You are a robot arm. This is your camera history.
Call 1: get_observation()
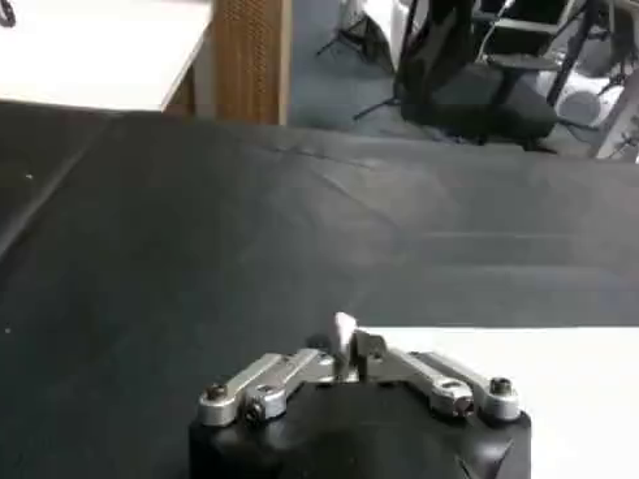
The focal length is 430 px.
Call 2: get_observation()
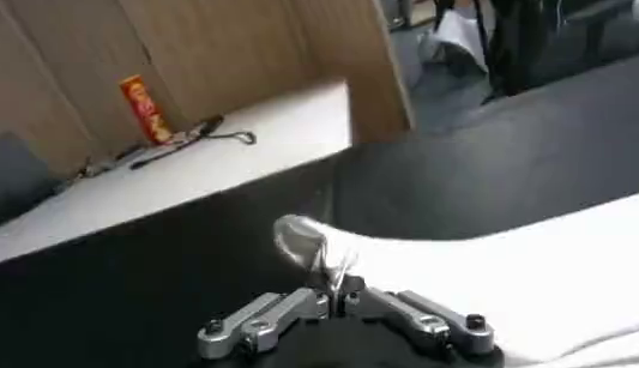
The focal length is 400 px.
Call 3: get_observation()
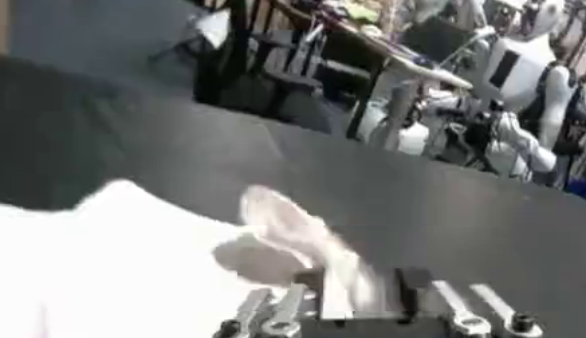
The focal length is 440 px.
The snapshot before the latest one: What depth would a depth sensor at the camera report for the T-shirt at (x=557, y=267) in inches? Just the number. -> 9.9
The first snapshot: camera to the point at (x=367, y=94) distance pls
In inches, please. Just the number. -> 103.9
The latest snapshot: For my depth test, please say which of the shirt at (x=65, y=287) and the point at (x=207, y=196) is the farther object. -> point at (x=207, y=196)
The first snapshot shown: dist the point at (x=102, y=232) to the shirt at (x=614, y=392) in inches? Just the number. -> 12.2
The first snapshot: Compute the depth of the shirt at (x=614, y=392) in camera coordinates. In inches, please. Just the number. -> 8.5
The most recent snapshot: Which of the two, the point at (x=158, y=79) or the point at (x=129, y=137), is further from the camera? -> point at (x=158, y=79)
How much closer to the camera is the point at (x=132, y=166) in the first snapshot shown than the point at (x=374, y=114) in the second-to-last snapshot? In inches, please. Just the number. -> 32.3
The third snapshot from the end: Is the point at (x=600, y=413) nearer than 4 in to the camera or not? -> No
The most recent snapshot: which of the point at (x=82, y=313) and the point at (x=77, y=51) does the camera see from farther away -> point at (x=77, y=51)
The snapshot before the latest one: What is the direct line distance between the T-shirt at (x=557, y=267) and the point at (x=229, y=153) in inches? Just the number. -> 28.7
